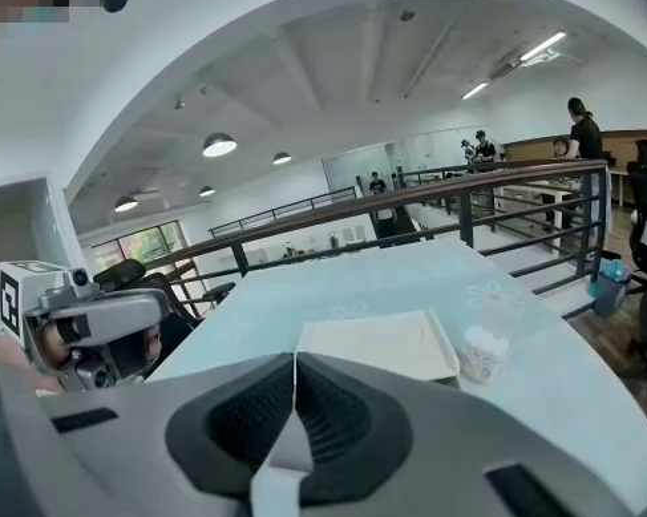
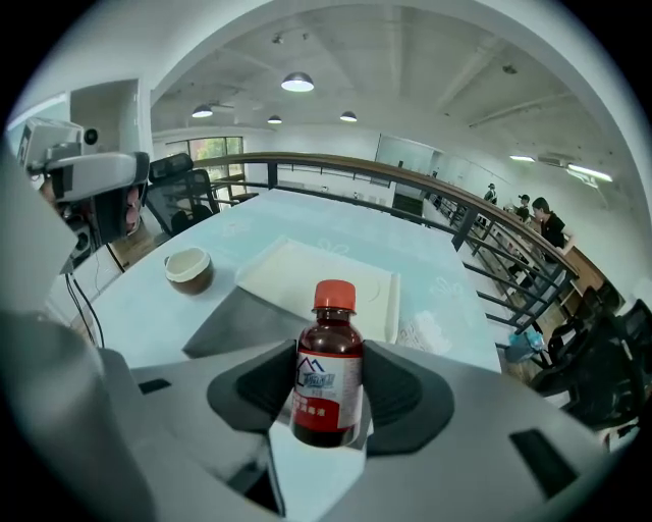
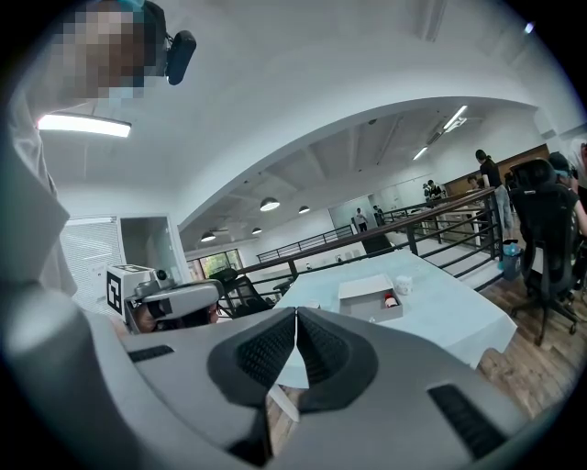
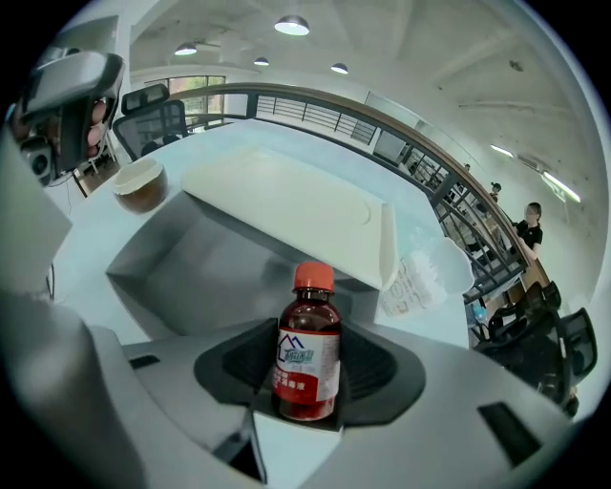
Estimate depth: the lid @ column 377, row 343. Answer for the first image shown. 0.33 meters.
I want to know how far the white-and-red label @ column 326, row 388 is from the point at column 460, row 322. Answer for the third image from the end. 0.39 meters.
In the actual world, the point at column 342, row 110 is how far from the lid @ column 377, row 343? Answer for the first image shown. 7.04 meters.
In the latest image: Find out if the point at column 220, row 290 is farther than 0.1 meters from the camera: Yes.
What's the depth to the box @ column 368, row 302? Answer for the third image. 0.57 meters.
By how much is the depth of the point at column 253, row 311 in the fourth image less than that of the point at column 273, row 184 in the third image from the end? 0.88 meters.
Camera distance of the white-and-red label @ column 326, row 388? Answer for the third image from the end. 0.07 meters.
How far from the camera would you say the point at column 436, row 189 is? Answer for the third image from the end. 0.68 meters.
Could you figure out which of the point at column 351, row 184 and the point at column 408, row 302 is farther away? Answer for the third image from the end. The point at column 351, row 184.
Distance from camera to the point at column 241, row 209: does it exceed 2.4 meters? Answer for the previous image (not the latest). Yes.
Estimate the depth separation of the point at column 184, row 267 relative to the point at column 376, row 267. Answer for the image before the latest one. 1.23 meters.
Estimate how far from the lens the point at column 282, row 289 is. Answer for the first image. 0.78 meters.
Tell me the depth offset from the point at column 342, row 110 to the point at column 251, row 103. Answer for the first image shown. -1.72 meters.
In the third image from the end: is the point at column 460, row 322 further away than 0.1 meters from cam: Yes.
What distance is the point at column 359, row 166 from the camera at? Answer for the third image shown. 6.00 meters.
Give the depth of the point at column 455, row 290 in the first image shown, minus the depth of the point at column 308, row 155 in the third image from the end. -0.33 meters.
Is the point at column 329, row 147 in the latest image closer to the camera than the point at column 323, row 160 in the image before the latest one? Yes.
